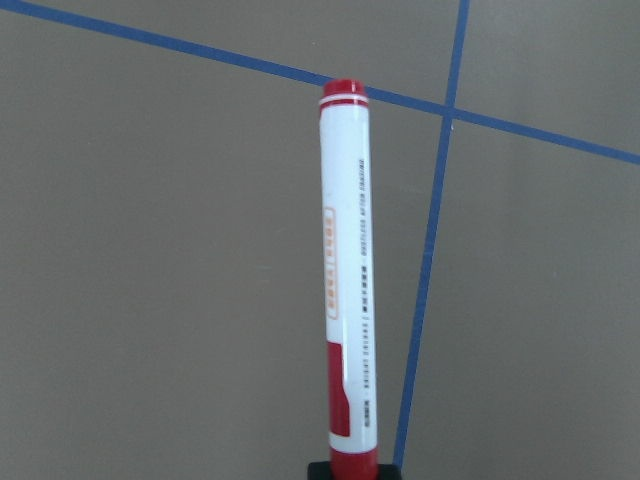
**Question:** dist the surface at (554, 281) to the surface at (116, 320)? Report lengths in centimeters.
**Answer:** I'd say 42 cm.

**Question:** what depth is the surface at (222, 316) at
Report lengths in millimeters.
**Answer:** 403 mm.

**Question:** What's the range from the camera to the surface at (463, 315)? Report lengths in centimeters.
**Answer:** Looks like 45 cm.

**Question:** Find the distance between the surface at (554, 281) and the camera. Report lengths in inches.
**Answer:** Approximately 19 in.

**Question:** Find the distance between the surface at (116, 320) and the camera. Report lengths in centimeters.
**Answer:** Depth: 38 cm.

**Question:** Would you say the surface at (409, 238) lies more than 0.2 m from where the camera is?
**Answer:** Yes.

